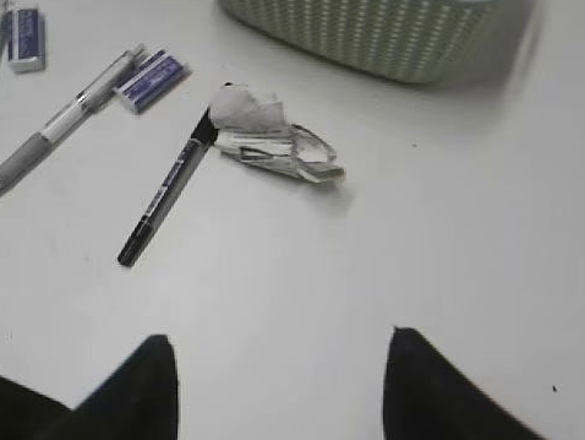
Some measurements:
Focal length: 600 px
<question>gripper to the black pen at (162, 191): go left or go right? Reply in plain English.</question>
<answer>Left!</answer>
<question>What's the lateral misalignment of the waste paper at (269, 137) relative to the jaws (metres)? Reply in plain English.</question>
<answer>About 0.004 m to the left.</answer>
<question>If the end effector travels 0.3 m straight along where it's pointed, does it stop short of the waste paper at (269, 137)?</question>
<answer>no</answer>
